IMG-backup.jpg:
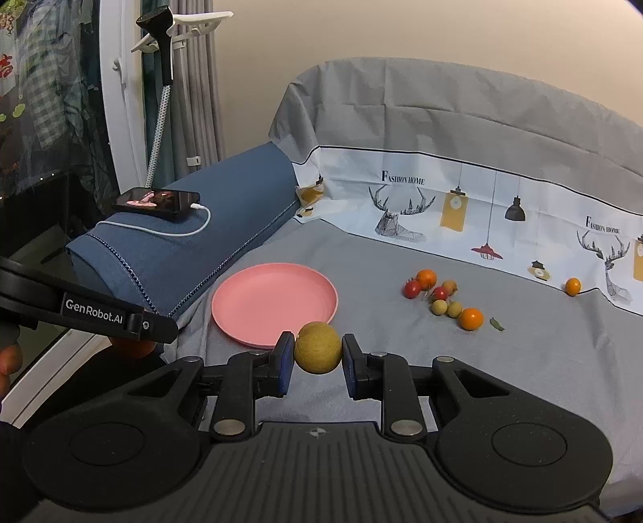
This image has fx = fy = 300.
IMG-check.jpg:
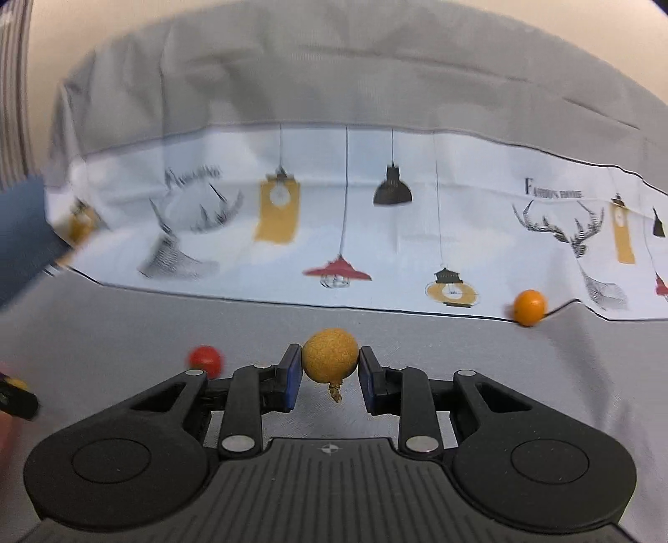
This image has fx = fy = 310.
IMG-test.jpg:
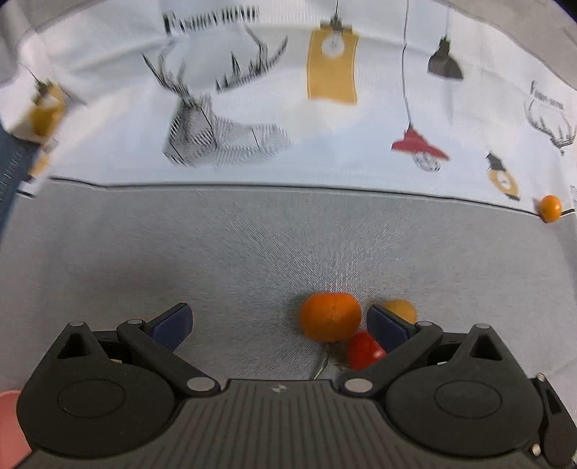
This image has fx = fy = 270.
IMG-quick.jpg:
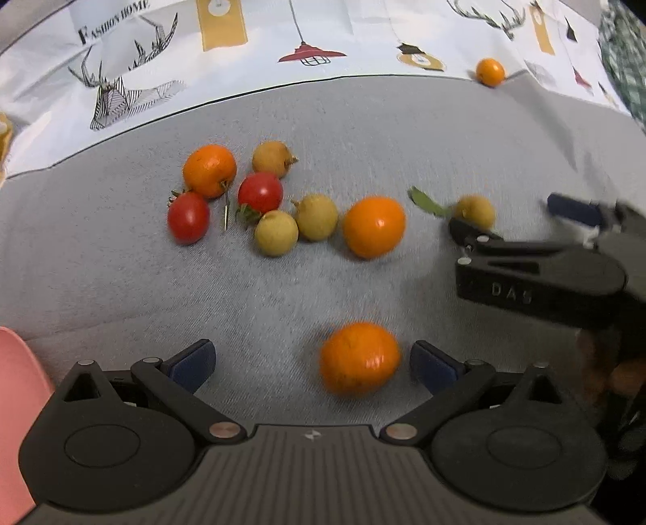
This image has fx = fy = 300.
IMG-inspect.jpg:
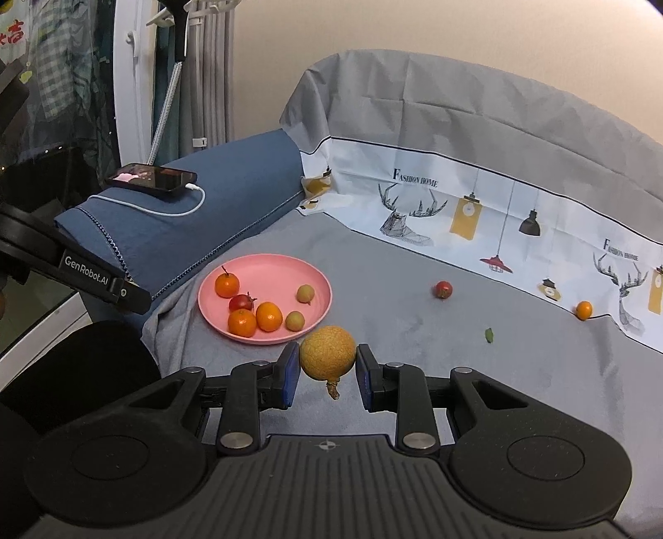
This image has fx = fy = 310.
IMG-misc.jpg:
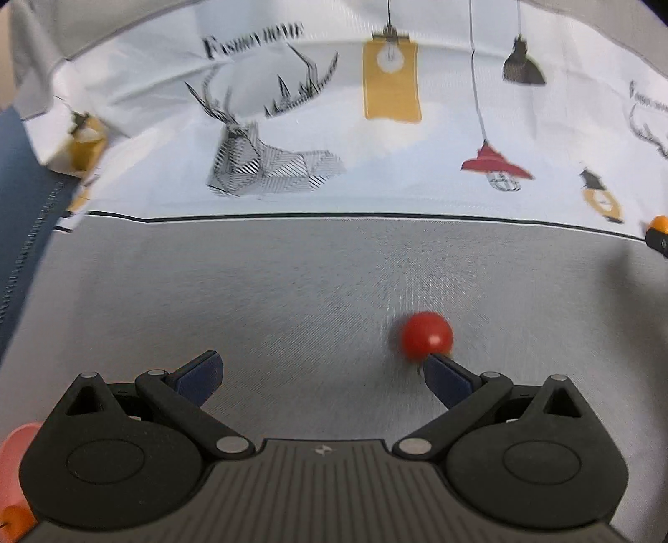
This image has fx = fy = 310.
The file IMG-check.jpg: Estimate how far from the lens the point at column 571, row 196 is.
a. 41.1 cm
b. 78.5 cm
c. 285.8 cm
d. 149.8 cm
a
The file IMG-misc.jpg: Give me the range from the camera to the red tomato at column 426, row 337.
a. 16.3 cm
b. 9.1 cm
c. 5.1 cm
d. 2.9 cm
a
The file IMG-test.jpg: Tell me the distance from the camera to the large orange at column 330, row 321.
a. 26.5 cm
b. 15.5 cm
b
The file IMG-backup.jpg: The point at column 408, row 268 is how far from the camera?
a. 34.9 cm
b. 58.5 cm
b
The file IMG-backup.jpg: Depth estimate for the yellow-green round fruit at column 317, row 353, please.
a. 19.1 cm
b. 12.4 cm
b
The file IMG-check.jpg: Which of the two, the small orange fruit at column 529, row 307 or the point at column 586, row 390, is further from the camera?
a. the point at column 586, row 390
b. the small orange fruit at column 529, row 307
b
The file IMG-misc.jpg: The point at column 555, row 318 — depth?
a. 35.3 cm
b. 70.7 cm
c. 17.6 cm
c
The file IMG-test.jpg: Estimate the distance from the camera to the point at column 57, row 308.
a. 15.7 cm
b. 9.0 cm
a
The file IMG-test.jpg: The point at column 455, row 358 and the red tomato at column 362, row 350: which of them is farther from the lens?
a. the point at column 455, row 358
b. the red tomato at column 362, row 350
b
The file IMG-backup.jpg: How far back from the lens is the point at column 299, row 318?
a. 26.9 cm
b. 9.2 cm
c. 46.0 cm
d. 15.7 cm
c
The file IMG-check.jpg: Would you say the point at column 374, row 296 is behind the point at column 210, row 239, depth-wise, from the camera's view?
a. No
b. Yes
a
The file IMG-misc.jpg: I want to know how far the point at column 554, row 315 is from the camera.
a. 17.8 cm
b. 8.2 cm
a
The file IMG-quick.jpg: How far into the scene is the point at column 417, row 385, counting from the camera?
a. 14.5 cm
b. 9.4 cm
a
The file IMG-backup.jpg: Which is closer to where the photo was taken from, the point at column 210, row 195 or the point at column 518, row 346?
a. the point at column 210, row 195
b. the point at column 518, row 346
b
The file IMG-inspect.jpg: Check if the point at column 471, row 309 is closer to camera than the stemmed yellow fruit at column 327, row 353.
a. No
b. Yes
a
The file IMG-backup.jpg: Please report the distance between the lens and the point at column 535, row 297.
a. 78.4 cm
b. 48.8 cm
b
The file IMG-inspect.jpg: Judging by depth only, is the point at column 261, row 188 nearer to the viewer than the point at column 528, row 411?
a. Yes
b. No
b
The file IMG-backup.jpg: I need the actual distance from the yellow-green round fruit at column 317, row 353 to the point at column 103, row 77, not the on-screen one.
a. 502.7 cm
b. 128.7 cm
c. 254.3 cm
b
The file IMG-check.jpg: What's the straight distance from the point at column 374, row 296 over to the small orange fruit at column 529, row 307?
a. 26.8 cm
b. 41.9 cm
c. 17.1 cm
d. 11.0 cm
c
